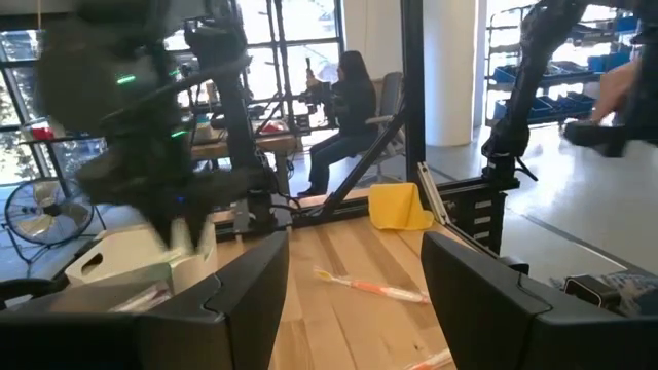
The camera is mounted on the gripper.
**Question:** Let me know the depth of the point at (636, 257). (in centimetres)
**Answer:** It's 193.2 centimetres away.

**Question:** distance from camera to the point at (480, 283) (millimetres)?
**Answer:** I'd estimate 74 millimetres.

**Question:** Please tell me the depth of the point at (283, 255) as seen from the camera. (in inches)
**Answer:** It's 3.6 inches away.

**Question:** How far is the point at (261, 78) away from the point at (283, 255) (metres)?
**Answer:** Close to 3.365 metres.

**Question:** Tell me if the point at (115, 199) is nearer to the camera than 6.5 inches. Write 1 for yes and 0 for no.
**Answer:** 0

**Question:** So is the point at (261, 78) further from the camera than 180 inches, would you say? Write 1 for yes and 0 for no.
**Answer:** 0

